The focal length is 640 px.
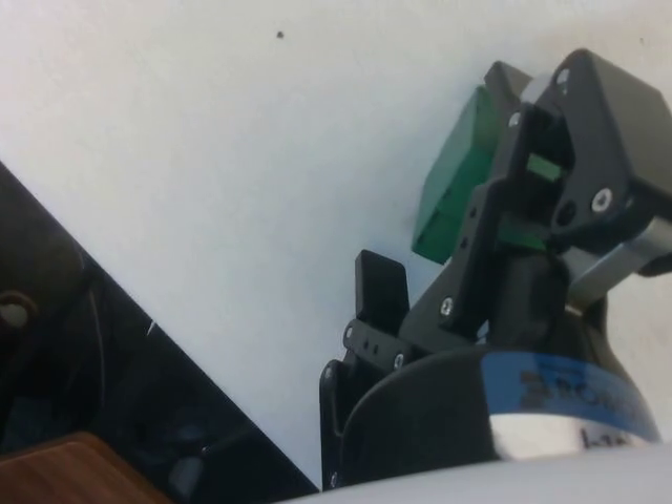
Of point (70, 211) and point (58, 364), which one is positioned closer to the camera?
point (70, 211)

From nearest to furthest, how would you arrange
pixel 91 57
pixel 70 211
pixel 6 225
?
1. pixel 91 57
2. pixel 70 211
3. pixel 6 225

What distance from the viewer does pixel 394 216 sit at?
28.9cm

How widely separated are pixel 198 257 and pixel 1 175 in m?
1.28

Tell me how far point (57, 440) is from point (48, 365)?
1.12 m

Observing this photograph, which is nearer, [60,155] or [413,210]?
[413,210]

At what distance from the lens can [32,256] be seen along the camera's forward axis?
61.08 inches

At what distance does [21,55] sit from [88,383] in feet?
4.61

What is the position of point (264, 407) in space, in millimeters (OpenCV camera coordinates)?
(-46, 90, 398)

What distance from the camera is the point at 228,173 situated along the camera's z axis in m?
0.29

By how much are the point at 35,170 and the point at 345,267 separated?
160 mm

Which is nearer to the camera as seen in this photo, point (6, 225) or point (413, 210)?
point (413, 210)

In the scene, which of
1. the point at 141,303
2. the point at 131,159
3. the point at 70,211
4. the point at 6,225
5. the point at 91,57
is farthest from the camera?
the point at 6,225

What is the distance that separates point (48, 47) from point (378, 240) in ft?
0.54

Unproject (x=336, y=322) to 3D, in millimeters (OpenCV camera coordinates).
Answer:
(-1, 32, 338)

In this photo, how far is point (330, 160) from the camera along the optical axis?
0.28 meters

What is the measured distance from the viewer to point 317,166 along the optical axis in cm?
28.1

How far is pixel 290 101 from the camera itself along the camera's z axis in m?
0.26

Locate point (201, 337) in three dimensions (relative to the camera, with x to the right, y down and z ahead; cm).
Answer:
(-7.9, 4.3, 36.9)

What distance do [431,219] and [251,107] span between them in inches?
3.79

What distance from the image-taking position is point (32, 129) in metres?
0.30

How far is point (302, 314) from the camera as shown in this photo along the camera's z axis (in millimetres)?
340

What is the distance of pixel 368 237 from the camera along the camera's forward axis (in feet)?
0.98
